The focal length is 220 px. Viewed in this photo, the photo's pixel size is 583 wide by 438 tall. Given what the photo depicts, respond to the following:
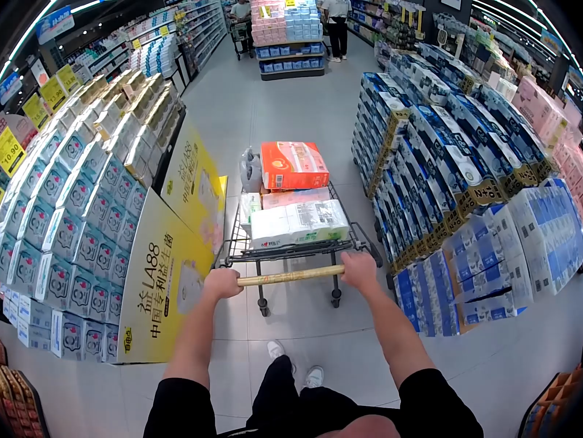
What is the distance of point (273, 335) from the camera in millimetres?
1400

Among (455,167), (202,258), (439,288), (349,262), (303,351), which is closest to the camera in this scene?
(349,262)

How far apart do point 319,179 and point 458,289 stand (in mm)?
801

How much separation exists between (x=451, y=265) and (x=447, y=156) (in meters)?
0.47

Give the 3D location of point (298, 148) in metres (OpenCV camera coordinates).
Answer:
(0.039, -0.353, 1.084)

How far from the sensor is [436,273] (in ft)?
2.76

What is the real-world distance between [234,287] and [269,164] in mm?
582

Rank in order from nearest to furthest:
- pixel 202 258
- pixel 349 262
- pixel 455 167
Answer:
pixel 349 262
pixel 455 167
pixel 202 258

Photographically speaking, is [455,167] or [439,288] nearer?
[455,167]

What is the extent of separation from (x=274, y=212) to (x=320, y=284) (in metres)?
0.86

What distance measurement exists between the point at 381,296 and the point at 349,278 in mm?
142

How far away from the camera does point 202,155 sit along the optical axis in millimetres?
1671

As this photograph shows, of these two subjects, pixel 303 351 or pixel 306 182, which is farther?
pixel 303 351

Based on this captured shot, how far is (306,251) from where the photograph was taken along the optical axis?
795mm

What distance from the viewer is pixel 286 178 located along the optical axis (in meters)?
0.96

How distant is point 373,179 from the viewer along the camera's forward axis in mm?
1536

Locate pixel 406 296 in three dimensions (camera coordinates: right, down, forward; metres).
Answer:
(0.697, 0.462, 1.166)

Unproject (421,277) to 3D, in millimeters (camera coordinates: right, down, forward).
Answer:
(668, 293, 972)

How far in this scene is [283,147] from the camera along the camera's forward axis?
1075 mm

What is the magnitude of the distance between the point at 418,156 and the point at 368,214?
0.93 meters

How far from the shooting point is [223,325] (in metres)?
1.40

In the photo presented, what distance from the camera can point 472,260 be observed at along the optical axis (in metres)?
0.62
